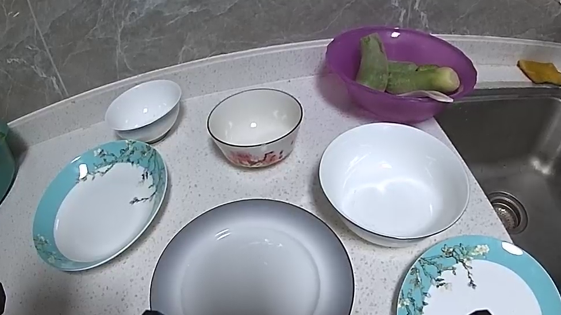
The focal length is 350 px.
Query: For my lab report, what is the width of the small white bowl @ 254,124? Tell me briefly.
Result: The small white bowl @ 254,124: about 11 cm.
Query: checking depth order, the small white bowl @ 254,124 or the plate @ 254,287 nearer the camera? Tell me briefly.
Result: That's the plate.
